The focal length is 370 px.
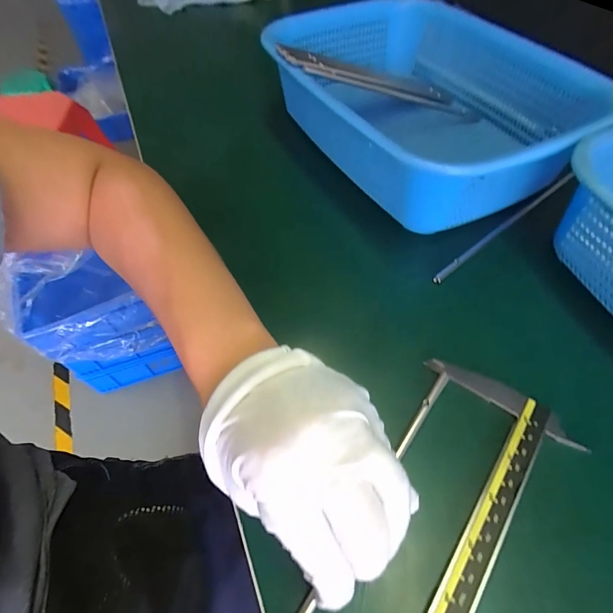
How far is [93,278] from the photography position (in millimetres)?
853

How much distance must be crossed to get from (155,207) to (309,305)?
0.178m

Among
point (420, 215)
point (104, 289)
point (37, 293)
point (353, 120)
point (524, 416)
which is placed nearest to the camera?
point (524, 416)

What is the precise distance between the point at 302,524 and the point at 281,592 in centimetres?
5.4

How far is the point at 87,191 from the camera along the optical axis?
0.238 m

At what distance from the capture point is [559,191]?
324 mm

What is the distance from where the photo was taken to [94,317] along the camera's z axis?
29.77 inches

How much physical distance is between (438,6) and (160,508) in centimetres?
51.6

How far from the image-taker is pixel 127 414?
39.59 inches

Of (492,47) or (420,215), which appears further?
(492,47)

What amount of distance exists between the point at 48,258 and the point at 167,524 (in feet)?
2.399

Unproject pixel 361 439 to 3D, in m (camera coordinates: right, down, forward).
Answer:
(0.023, 0.056, 0.151)

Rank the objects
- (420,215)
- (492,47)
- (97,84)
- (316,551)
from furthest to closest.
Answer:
1. (97,84)
2. (492,47)
3. (420,215)
4. (316,551)

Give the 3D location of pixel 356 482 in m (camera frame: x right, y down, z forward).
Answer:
(0.019, 0.069, 0.141)

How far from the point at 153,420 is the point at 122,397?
106 mm

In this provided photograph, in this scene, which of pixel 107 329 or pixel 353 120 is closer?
pixel 353 120

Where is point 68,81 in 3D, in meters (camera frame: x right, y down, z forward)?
(-0.845, -0.796, 1.362)

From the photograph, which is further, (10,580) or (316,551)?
(10,580)

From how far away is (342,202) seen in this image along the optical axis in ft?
1.129

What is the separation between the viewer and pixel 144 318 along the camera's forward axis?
2.665 ft

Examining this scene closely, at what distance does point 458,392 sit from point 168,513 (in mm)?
266

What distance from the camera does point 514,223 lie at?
0.299m

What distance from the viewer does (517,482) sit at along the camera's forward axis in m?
0.186
